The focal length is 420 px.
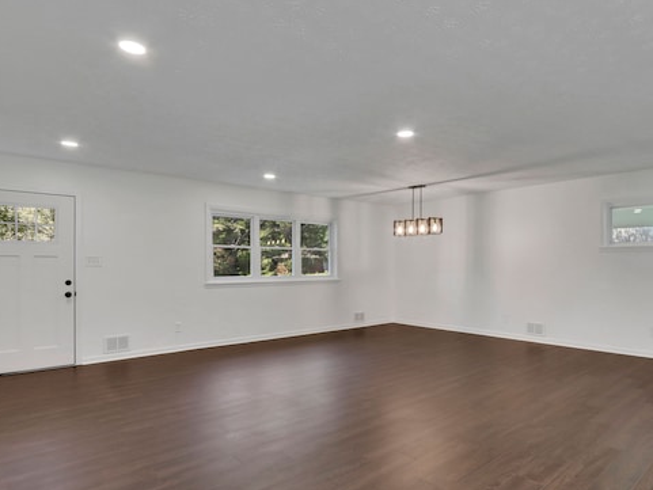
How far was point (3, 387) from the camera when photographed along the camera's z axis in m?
4.61

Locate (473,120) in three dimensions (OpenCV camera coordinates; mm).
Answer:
(1303, -1103, 3600)

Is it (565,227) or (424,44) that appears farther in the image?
(565,227)

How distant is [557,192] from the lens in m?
6.32

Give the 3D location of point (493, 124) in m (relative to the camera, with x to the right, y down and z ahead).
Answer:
(1.53, -1.10, 3.69)

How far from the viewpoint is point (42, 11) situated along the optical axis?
7.32ft

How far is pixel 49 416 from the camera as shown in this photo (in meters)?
3.72

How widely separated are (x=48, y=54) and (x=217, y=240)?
4293mm

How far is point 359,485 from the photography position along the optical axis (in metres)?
2.41

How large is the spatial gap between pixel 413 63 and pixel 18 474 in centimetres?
355

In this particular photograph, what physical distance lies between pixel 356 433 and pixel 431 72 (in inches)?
105

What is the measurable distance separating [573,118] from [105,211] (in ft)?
18.4

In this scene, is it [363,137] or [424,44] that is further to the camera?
[363,137]

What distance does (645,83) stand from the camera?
2.77m

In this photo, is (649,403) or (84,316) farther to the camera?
(84,316)

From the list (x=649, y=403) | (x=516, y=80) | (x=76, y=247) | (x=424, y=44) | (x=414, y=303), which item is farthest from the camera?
(x=414, y=303)

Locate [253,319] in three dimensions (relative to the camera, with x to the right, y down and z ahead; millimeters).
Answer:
(-1200, 1251, 7021)

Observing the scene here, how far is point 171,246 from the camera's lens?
20.5 ft

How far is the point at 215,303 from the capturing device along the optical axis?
6.63 meters

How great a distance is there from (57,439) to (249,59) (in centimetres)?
306

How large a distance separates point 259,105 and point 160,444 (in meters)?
2.68

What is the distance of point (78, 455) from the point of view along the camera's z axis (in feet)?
9.65

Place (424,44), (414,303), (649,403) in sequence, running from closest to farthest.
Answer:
(424,44)
(649,403)
(414,303)
